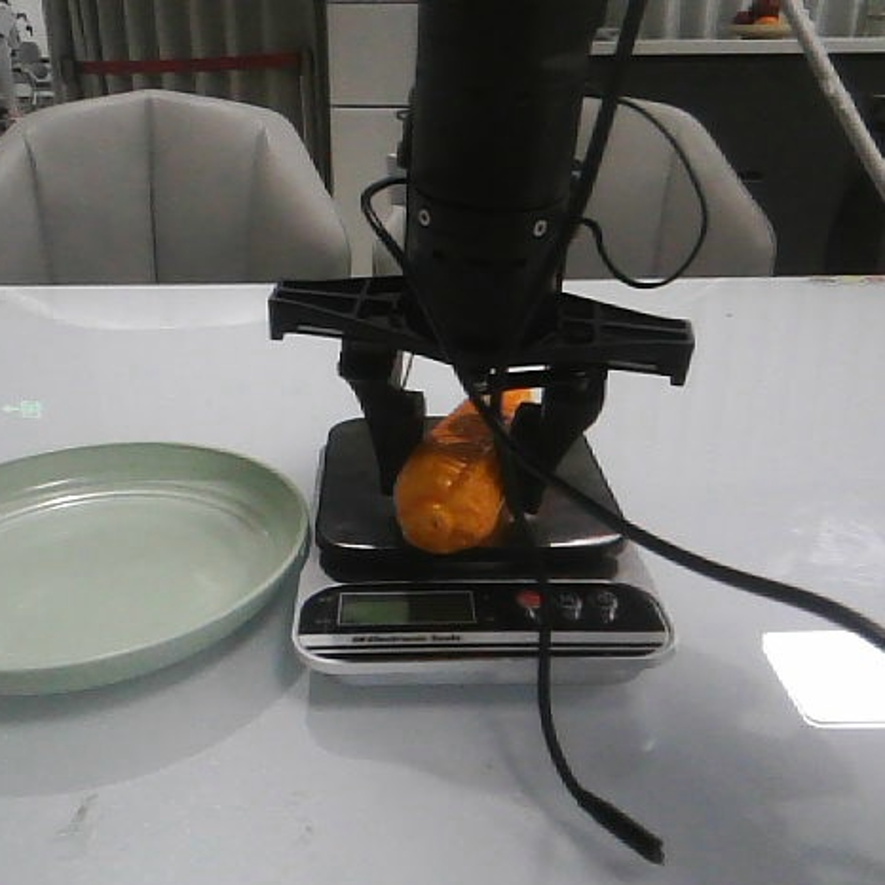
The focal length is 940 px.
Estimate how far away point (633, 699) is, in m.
0.364
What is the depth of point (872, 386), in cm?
68.2
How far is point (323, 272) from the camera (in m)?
1.119
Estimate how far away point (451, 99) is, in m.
0.292
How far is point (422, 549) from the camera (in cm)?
36.7
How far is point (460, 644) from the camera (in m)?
0.353
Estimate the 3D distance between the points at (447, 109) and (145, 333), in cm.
57.5
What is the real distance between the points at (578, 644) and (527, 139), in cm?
18.3
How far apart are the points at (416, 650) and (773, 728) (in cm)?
13.6
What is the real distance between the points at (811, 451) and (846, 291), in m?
0.410
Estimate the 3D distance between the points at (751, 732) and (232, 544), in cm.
24.9
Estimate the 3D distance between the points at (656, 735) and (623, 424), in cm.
30.4
